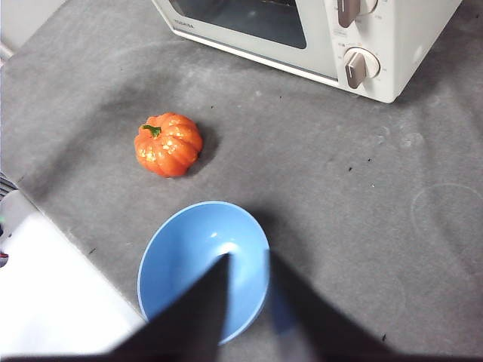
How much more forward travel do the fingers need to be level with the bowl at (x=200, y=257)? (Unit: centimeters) 21.6
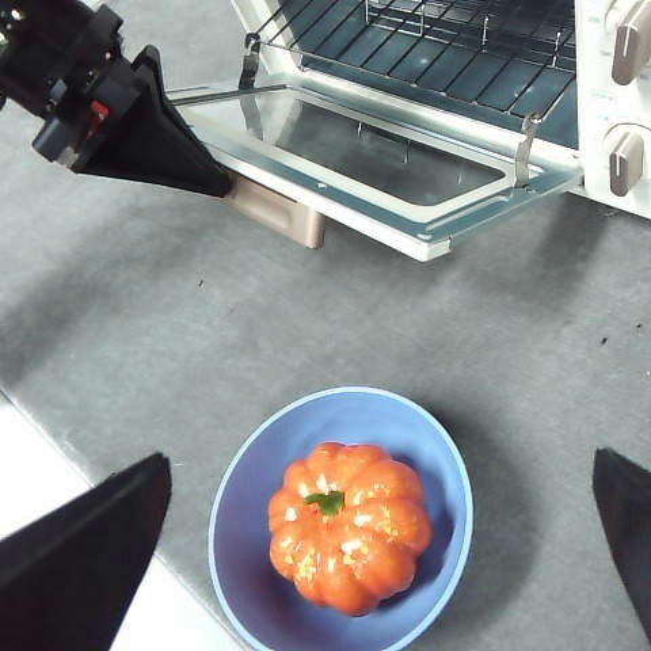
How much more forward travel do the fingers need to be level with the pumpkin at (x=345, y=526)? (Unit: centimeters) 13.2
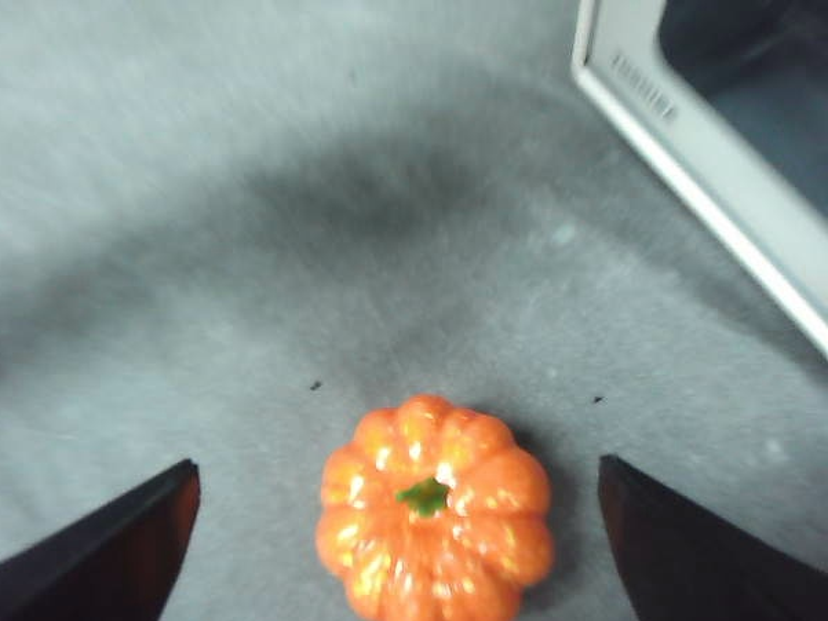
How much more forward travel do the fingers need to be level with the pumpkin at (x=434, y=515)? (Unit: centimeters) 6.3
